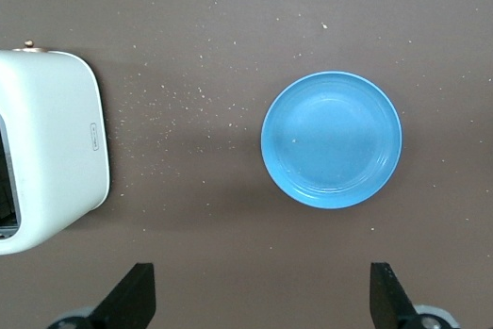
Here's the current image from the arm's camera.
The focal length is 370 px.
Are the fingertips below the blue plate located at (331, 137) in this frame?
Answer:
Yes.
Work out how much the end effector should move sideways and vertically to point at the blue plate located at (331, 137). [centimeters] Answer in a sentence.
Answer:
To face the blue plate located at (331, 137) head-on, the hand should translate 7.4 cm right and 2.3 cm up.
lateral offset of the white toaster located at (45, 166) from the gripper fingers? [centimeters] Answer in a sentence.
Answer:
The sideways correction needed to align the end effector with the white toaster located at (45, 166) is 25.2 cm left.
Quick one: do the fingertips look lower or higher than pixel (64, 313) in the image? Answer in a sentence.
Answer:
The fingertips are higher in the image.
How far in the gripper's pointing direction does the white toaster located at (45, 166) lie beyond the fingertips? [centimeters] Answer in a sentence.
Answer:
Along the gripper's pointing direction, the white toaster located at (45, 166) lies ahead of the fingertips by 22.9 cm.
